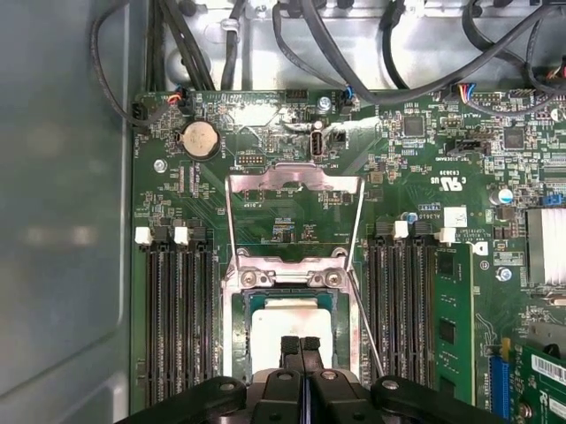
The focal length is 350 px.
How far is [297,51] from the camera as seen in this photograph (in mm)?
219

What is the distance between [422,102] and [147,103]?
6.30 inches

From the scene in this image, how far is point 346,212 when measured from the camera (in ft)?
0.654

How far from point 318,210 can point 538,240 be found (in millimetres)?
121

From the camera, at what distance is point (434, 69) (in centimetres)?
21.8

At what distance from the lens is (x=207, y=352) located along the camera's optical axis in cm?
19.4

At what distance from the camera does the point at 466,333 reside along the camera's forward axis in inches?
6.49

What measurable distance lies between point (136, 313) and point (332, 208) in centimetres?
12.5

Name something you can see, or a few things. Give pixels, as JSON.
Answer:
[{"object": "cpu cover", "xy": [295, 180]}]

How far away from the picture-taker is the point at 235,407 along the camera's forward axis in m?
0.099

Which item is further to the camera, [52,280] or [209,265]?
[209,265]

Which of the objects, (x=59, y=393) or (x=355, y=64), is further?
(x=355, y=64)

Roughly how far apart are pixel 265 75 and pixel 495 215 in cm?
16.0

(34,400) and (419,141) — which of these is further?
(419,141)

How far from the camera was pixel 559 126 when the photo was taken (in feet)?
0.662

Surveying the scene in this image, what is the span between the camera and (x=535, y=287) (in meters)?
0.196

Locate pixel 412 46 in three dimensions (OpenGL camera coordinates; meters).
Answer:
(0.083, 0.107, -0.219)

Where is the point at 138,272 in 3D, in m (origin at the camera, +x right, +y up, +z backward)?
(-0.080, -0.032, -0.196)
